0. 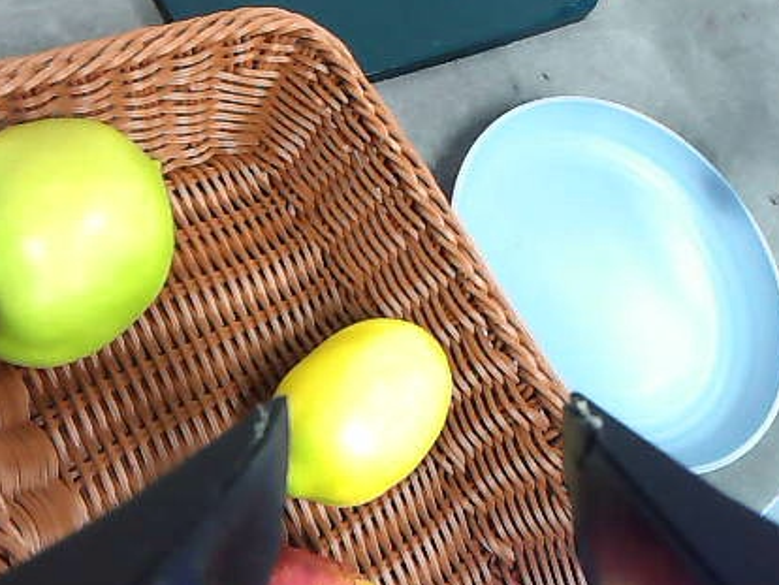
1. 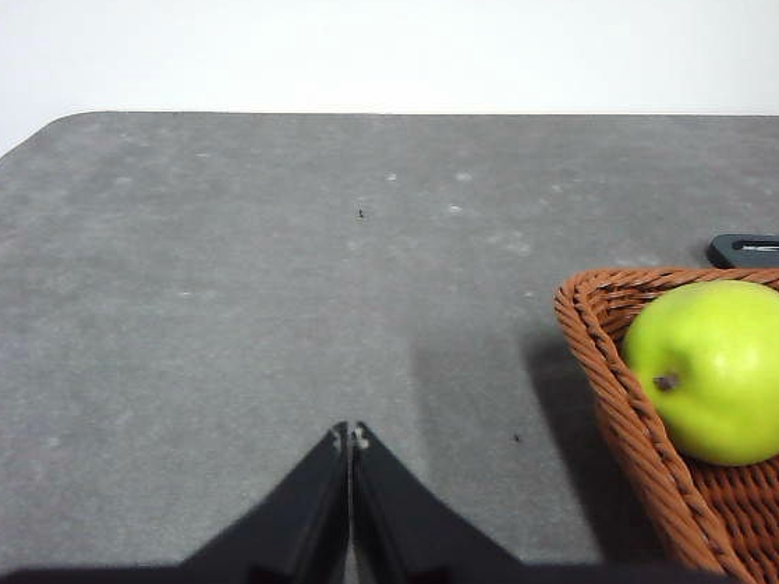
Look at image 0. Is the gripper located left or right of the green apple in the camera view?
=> Right.
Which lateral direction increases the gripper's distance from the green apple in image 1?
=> Left.
